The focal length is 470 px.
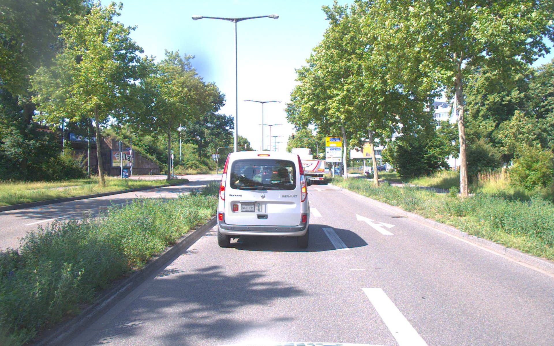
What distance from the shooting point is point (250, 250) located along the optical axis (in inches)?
331

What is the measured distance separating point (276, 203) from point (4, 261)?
13.5ft

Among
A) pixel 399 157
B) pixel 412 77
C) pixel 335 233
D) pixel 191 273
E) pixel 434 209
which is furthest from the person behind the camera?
pixel 399 157

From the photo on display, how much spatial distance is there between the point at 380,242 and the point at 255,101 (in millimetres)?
56876

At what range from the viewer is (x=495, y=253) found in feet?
28.2

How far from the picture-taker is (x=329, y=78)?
97.3 ft

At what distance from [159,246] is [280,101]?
2327 inches

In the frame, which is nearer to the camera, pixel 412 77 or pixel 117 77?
pixel 412 77

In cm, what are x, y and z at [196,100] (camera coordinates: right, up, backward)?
(-877, 686, -4806)

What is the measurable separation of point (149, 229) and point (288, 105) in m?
51.8

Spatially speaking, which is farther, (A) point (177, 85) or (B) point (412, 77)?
(A) point (177, 85)

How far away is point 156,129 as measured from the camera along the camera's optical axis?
49979mm

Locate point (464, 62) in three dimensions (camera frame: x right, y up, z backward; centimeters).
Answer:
(614, 347, -1566)

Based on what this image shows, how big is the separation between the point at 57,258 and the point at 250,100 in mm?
61120

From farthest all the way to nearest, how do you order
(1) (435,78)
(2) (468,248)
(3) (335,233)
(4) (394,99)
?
(4) (394,99) → (1) (435,78) → (3) (335,233) → (2) (468,248)

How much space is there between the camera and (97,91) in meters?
27.4

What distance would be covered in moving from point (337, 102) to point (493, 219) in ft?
109

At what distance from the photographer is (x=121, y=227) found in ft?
25.4

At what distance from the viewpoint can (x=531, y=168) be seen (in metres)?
26.1

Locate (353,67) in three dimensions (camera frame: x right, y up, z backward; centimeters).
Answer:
(466, 632, -3011)

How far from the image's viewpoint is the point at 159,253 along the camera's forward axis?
7243 millimetres

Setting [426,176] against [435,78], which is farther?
[426,176]

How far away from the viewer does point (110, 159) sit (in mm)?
78547
